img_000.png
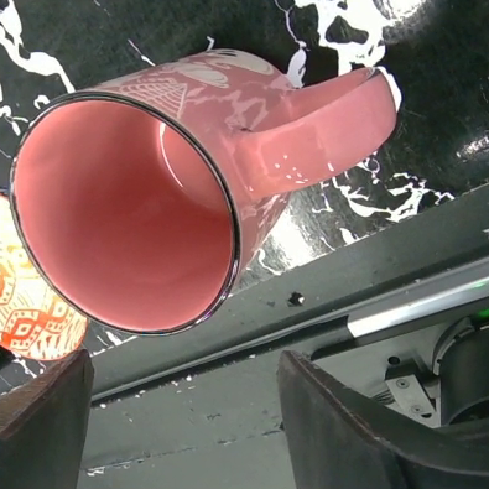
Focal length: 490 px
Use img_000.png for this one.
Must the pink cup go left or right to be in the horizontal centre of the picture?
Right.
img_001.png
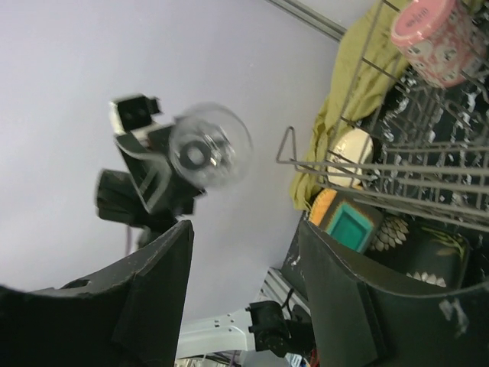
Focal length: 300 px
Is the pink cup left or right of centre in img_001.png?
Right.
